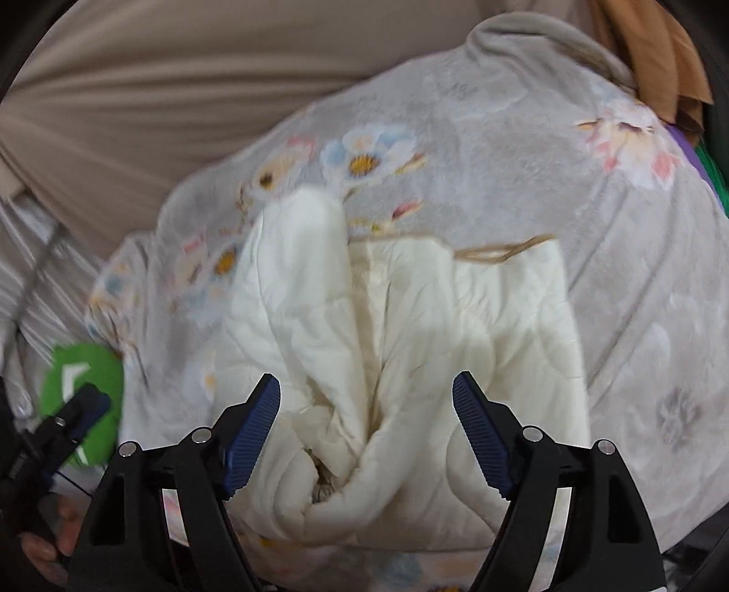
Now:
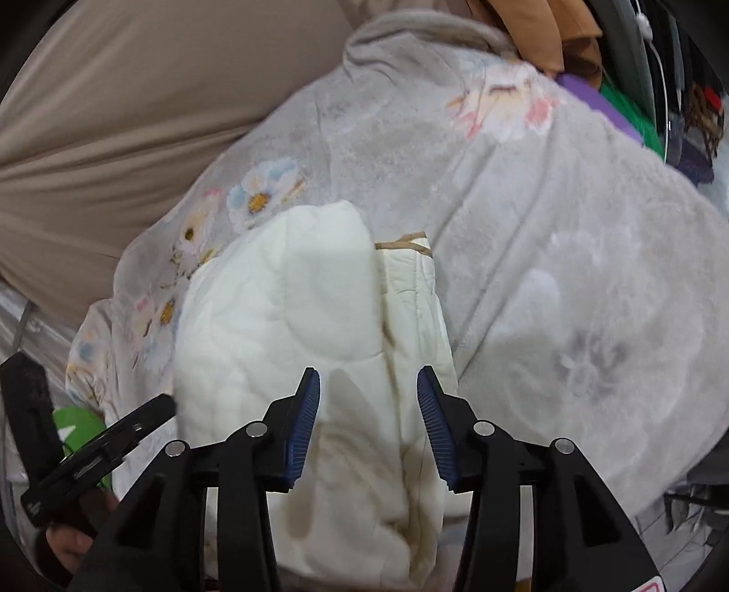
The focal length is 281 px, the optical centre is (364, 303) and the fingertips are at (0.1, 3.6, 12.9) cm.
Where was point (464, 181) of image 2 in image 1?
[609, 216]
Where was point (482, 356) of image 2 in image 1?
[610, 394]
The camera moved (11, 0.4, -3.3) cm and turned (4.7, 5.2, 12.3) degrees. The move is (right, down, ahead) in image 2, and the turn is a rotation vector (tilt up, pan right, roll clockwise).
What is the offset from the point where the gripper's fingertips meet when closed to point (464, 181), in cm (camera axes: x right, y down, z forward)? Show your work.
Match in image 1: (609, 216)
Lens distortion: too large to triangulate
Estimated depth ≈ 27.1 cm
Right of the camera ≈ 10.9 cm
Down from the camera ≈ -13.3 cm
From the fingertips = (right, down, depth) - fingertips = (10.9, -13.3, 27.1) - (0.1, 3.6, 12.9) = (10.8, -16.9, 14.2) cm
Is that point where the fingertips would close? no
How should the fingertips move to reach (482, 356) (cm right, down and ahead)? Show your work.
Match in image 1: (610, 394)
Lens distortion: too large to triangulate
Estimated depth ≈ 20.0 cm
Right of the camera ≈ 9.1 cm
Down from the camera ≈ 4.1 cm
From the fingertips = (right, down, depth) - fingertips = (9.1, 4.1, 20.0) - (0.1, 3.6, 12.9) = (9.0, 0.5, 7.1) cm
Is that point where the fingertips would close? no
